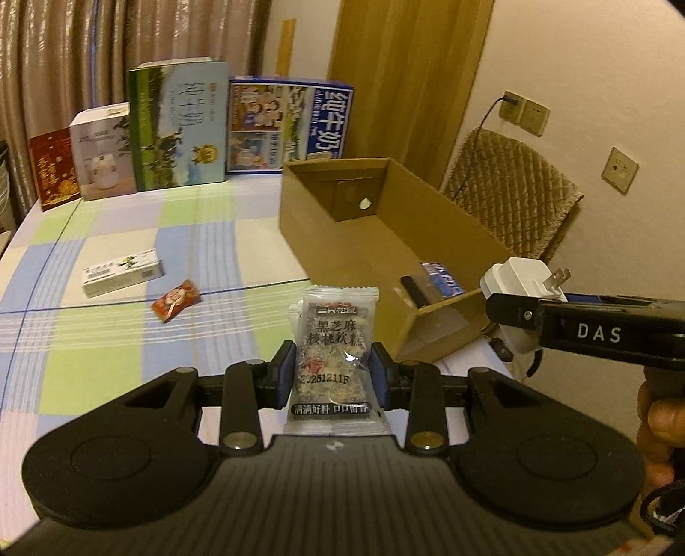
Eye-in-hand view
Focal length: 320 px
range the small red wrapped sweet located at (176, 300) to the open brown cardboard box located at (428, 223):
41 centimetres.
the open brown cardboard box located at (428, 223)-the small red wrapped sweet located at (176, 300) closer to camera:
The small red wrapped sweet.
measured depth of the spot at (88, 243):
44 centimetres.
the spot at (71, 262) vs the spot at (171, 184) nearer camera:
The spot at (71, 262).
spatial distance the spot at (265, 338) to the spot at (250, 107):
49 centimetres.
